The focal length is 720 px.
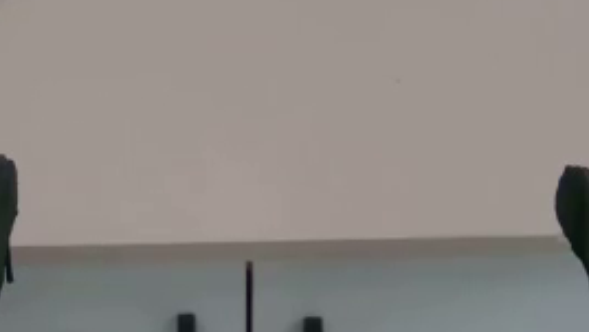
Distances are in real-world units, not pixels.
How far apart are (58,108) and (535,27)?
322 mm

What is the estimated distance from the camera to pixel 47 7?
0.493m

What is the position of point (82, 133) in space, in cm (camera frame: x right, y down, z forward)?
(-12.3, -1.9, 41.1)

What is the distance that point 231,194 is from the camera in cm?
38.9

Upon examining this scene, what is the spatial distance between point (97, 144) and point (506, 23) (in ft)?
0.955

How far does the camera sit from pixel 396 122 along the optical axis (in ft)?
1.423

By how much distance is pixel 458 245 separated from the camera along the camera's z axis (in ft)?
1.268

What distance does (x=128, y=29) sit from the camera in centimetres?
48.1

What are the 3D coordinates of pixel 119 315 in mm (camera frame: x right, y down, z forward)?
(-109, 95, 440)

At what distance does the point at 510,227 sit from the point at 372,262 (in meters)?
0.077

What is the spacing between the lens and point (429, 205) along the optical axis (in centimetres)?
39.3

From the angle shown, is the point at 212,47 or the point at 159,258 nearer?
the point at 159,258

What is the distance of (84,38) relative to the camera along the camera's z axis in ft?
1.550

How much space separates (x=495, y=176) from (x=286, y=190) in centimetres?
11.7

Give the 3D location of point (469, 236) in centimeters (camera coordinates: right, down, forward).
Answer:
(9.2, 3.8, 38.4)

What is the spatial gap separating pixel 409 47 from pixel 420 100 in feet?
0.173

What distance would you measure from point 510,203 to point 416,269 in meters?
0.065

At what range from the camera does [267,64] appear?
1.523 feet

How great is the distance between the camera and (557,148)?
42.6cm
